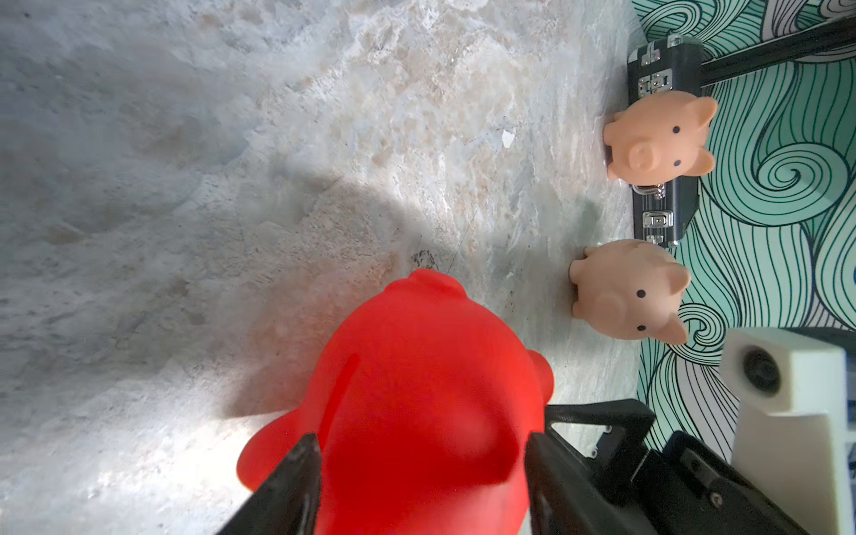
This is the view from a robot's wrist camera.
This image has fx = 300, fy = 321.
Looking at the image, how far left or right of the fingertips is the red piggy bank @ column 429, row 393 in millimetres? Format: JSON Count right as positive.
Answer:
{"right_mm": 2}
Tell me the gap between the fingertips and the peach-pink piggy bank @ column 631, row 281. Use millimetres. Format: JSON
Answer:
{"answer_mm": 310}
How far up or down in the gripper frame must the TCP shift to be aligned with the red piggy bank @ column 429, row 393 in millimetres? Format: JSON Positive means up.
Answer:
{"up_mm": 16}
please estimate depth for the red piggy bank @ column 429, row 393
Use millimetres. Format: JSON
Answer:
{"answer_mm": 92}
